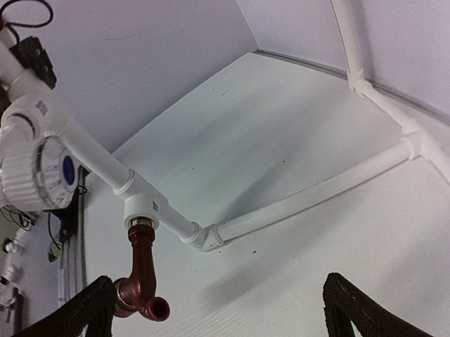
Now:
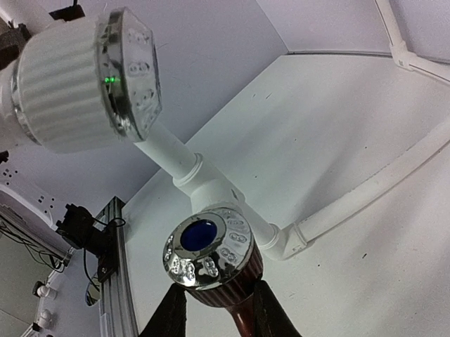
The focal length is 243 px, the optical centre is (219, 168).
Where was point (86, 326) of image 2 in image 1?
[47, 280]
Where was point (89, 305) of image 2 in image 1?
[51, 261]
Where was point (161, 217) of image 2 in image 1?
hidden
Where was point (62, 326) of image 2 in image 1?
[26, 279]
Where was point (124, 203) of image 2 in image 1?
[88, 172]
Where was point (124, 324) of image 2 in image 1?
[77, 279]
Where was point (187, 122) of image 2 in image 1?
[151, 105]
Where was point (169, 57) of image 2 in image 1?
[141, 45]
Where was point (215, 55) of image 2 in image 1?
[185, 46]
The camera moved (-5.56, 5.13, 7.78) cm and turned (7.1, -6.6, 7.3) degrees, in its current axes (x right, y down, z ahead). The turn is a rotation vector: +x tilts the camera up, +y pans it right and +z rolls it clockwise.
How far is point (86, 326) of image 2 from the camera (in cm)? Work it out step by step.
In image 1: (47, 280)
Lens distortion: too large to triangulate
Estimated depth ≈ 40.7 cm
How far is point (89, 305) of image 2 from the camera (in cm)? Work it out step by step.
In image 1: (51, 261)
Lens distortion: too large to triangulate
Estimated depth ≈ 45.4 cm
